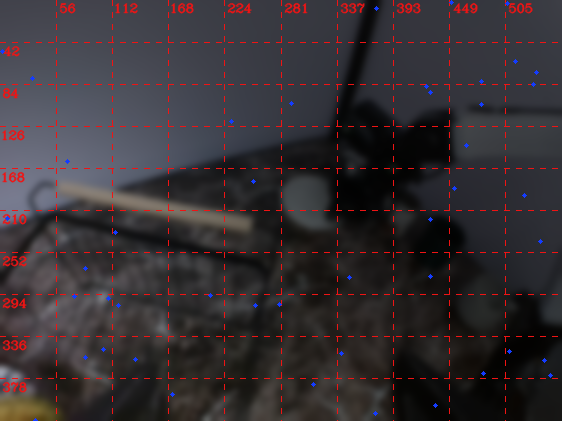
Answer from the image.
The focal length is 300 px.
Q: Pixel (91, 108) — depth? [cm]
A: 47.6 cm
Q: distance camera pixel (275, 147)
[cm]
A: 80.1 cm
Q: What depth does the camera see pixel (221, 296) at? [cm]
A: 45.5 cm
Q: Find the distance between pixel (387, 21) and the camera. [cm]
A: 65.9 cm
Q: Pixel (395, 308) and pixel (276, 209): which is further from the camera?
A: pixel (276, 209)
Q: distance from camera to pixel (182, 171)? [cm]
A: 67.0 cm
